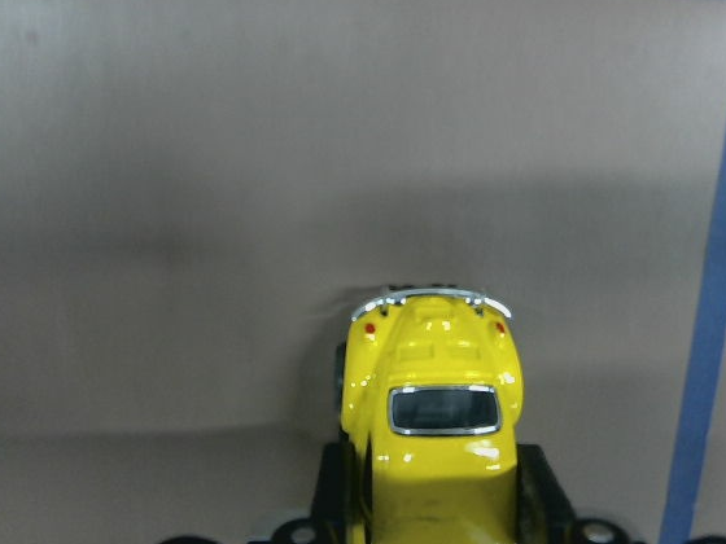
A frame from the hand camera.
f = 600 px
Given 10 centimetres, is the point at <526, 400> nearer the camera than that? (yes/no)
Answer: No
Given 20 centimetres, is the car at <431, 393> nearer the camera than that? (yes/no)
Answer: Yes
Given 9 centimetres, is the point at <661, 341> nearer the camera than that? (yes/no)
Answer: No
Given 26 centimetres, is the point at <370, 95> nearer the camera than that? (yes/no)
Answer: Yes
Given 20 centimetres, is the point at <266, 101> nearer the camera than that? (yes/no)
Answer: Yes
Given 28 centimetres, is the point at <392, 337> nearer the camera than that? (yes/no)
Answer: Yes
